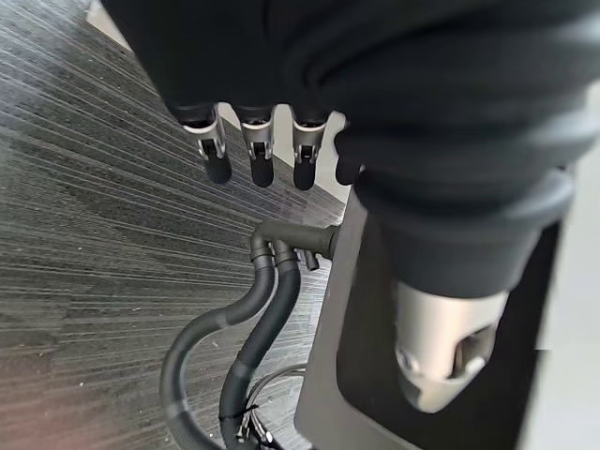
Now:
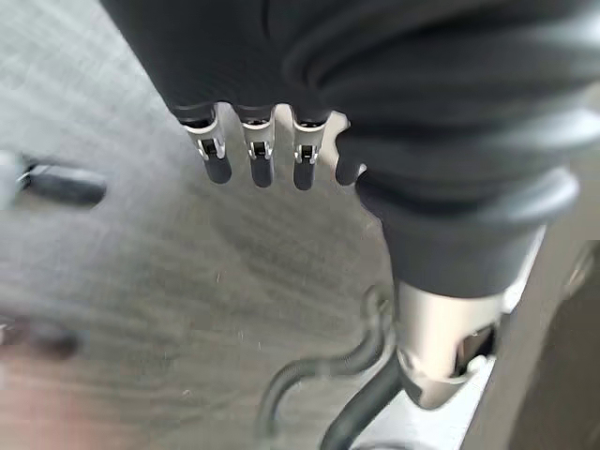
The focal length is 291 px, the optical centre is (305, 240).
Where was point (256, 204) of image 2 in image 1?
[119, 139]
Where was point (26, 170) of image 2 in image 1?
out of view
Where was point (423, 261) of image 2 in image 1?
on the gripper
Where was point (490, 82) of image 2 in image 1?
on the gripper
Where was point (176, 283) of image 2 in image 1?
[35, 243]
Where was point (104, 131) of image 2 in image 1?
out of view
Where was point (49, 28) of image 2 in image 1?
out of view
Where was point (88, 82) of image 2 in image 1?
out of view
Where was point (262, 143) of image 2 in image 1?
on the gripper
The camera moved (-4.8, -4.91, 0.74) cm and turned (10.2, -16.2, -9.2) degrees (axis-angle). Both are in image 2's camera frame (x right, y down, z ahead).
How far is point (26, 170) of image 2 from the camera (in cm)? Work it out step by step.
Match in image 1: out of view, so can't triangulate
Depth by eye ≈ 49.3 cm
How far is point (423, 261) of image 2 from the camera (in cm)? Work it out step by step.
Match in image 1: it moves with the camera, so can't triangulate
Depth by eye ≈ 7.1 cm
